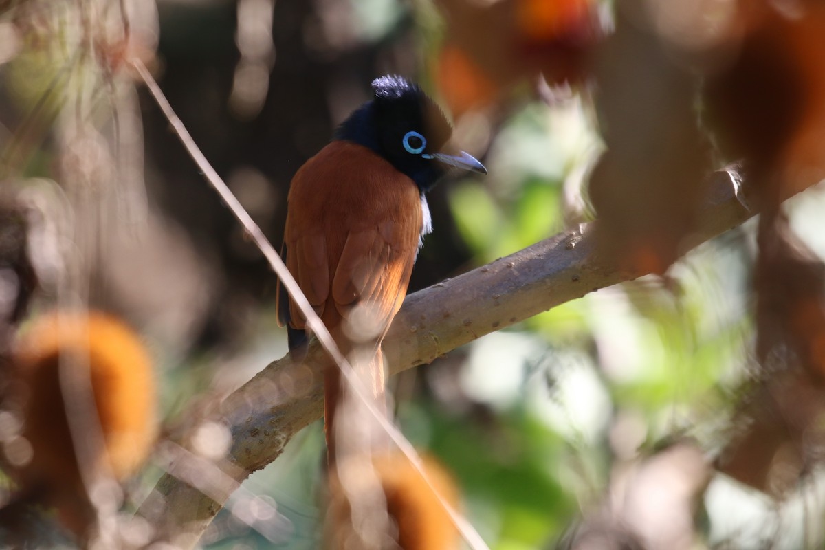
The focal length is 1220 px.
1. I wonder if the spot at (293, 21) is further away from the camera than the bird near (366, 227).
Yes
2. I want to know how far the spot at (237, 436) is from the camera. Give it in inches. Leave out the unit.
13.2
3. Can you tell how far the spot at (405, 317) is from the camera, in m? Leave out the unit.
0.357
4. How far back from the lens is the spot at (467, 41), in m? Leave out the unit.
0.188
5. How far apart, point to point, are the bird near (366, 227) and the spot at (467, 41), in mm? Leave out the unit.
198
